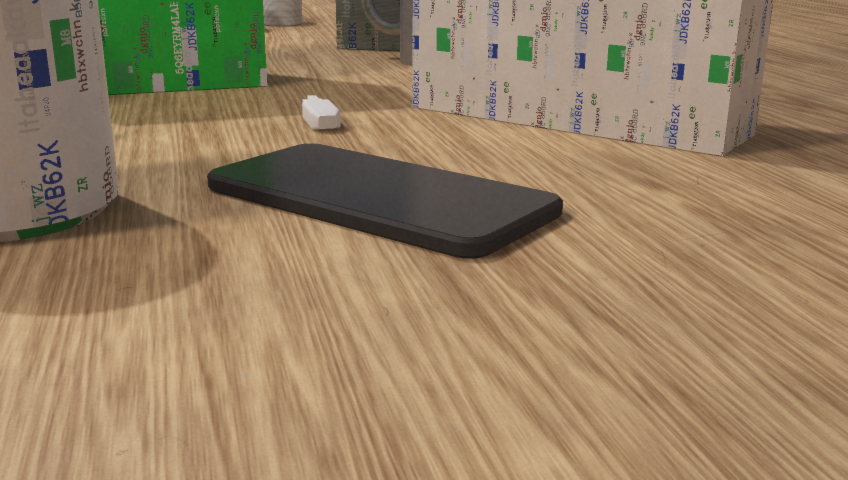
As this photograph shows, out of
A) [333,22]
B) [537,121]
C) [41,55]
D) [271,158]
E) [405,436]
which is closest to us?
[405,436]

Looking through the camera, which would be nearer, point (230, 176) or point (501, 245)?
point (501, 245)

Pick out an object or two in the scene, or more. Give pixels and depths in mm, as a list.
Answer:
- phone (390,198): 383 mm

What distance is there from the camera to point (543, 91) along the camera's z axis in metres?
0.528

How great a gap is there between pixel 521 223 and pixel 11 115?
19.3cm

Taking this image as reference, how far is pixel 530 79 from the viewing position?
530 mm

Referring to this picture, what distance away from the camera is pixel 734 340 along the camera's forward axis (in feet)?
0.920

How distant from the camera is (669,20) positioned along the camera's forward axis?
0.475 meters

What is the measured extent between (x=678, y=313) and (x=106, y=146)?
0.767ft

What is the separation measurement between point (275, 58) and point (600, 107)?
0.340 meters

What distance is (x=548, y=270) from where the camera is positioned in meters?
0.332

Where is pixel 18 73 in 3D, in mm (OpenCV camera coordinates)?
(-146, -60, 334)

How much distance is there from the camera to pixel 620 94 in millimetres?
501

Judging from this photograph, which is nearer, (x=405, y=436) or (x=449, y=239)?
(x=405, y=436)

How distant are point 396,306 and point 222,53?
381mm

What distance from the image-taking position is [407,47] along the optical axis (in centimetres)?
72.8

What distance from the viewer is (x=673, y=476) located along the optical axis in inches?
8.44

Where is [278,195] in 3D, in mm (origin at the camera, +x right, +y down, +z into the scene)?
(-61, -19, 390)
